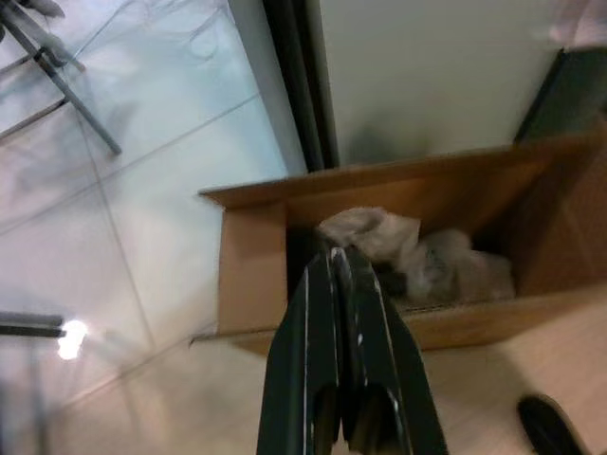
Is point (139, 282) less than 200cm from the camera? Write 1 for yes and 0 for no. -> 1
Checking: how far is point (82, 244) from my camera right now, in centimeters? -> Point (82, 244) sits about 94.2cm away.
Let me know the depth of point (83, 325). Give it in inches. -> It's 33.4in away.
